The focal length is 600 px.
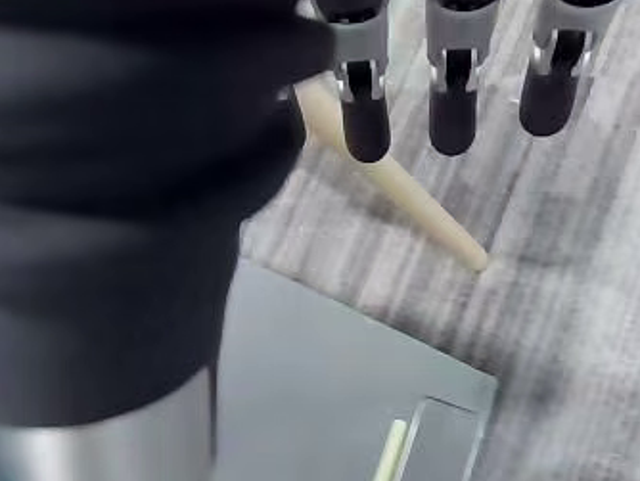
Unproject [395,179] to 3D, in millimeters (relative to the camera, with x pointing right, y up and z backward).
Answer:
(56, 45, -438)

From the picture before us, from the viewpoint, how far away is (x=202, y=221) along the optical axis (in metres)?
0.061

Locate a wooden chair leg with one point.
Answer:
(399, 196)

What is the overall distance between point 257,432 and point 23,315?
0.228 m

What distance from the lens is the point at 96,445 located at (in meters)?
0.067

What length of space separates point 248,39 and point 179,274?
24 millimetres

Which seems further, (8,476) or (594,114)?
(594,114)

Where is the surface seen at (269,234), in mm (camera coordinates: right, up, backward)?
(-58, 7, -697)

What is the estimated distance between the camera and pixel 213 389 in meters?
0.076

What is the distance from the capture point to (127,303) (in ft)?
0.200

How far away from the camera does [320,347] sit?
0.296m

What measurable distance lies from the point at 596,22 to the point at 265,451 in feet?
0.734

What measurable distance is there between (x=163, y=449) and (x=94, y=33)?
0.046m

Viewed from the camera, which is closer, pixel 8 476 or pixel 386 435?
pixel 8 476

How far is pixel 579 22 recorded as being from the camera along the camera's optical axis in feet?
0.415

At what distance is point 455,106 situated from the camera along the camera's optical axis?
17.1 centimetres

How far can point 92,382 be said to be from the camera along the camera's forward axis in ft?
0.211

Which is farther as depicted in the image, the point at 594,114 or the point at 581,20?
the point at 594,114
